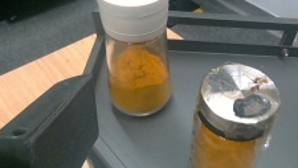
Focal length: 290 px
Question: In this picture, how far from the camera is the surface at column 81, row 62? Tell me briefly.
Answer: It's roughly 556 millimetres from the lens.

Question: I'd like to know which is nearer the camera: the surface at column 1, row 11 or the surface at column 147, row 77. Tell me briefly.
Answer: Going with the surface at column 147, row 77.

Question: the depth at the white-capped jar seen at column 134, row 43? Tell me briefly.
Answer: Depth: 238 millimetres.

